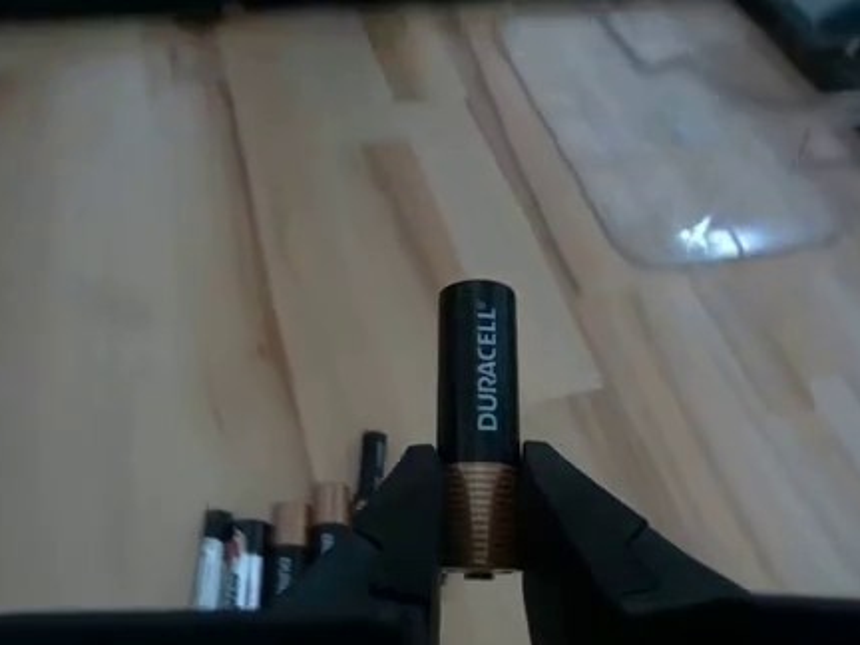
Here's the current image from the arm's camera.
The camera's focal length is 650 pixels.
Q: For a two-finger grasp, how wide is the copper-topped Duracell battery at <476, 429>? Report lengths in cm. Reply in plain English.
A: It's about 1.3 centimetres across.
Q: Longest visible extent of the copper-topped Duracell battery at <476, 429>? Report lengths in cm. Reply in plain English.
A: I'd guess 4.9 centimetres.
